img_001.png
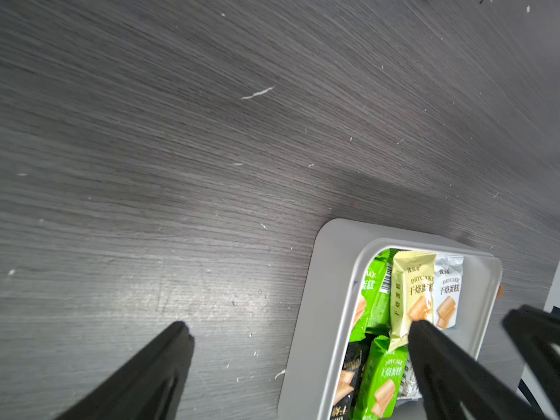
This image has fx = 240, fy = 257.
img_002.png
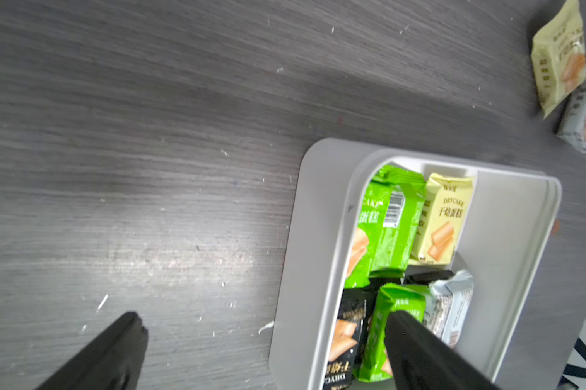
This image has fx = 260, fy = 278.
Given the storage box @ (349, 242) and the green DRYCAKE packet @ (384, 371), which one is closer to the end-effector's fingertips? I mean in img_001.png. storage box
